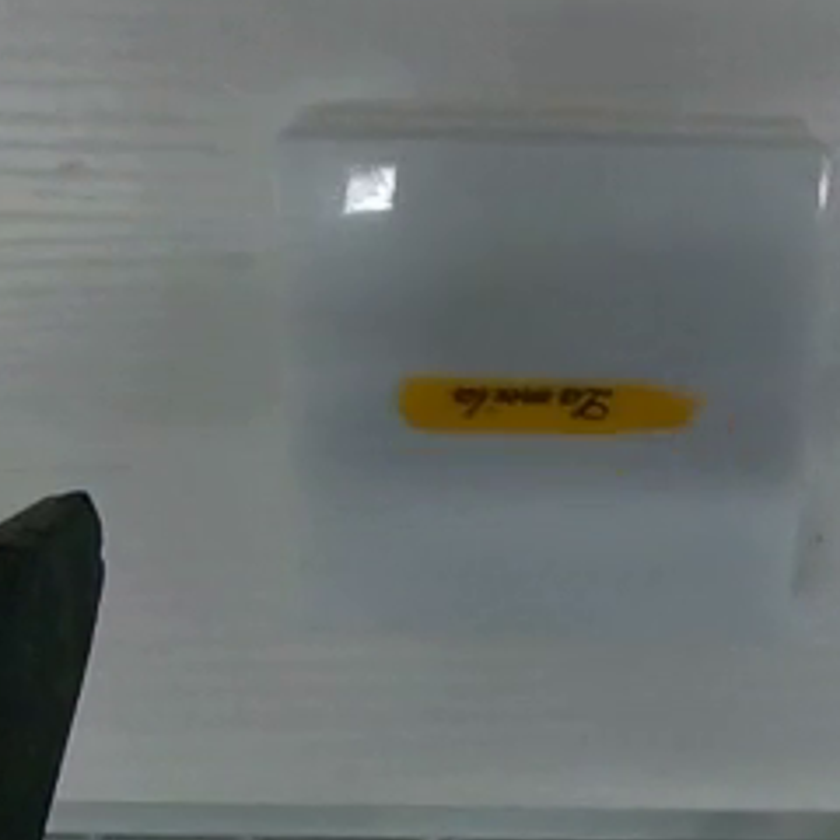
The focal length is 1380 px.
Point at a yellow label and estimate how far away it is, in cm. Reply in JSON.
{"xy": [439, 404], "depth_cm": 20.2}
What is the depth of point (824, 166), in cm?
19.1
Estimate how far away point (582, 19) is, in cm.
18.6
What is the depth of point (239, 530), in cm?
21.3
